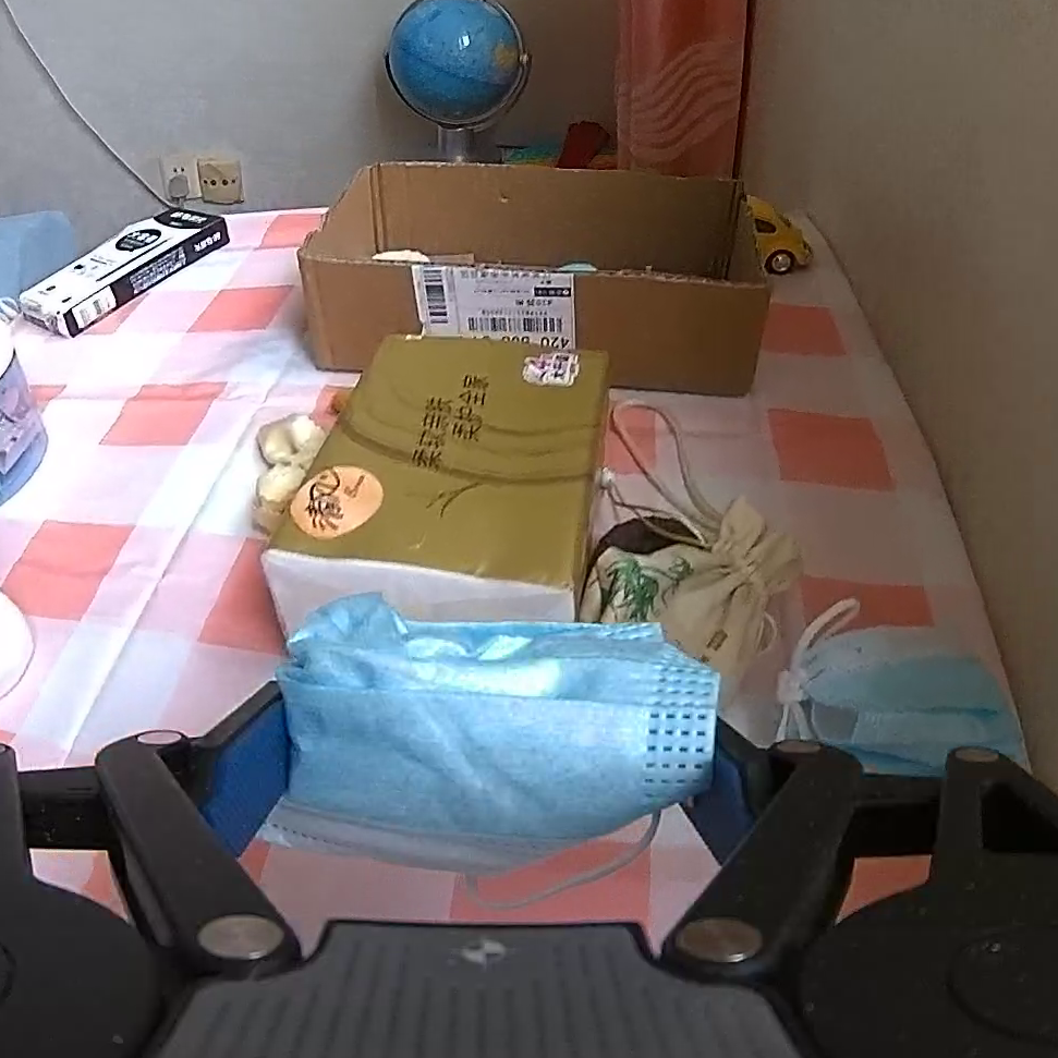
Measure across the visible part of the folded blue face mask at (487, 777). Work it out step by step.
Physical span ≈ 4.1 cm
Opposite edges: (477, 868), (505, 622)
Apparent span = √((505 − 477)² + (868 − 622)²) = 248 px
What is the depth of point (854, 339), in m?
0.432
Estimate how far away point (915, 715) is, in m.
0.213
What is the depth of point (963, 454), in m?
0.323
